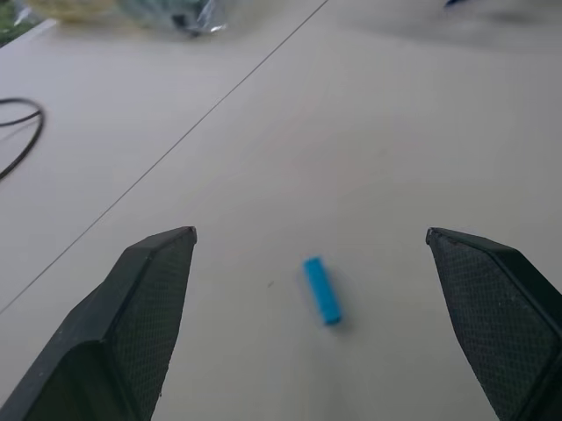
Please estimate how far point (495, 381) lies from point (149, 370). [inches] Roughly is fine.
3 in
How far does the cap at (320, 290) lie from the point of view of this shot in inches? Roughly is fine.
6 in
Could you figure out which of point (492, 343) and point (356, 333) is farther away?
point (356, 333)
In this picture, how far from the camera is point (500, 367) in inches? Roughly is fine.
3 in
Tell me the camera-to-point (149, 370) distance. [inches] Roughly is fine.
3 in
